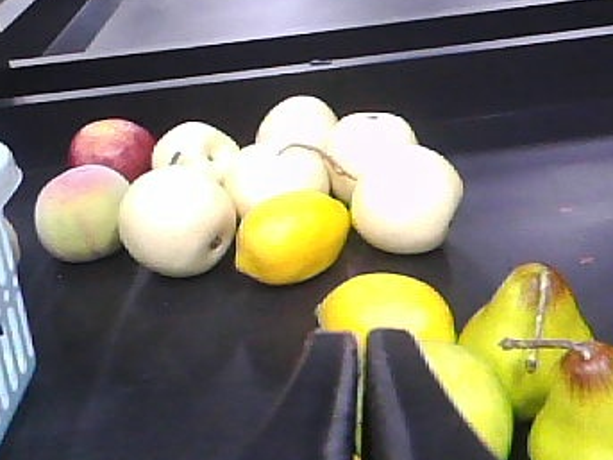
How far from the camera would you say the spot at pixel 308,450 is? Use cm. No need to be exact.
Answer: 9 centimeters from the camera.
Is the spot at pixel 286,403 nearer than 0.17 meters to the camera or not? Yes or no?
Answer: Yes.
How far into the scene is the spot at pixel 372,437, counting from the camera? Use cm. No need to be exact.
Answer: Somewhere near 10 centimeters.
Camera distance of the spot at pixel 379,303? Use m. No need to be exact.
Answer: About 0.52 meters.
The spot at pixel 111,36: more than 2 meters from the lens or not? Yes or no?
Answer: No.
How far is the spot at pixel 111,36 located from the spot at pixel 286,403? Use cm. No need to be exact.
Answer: About 125 centimeters.
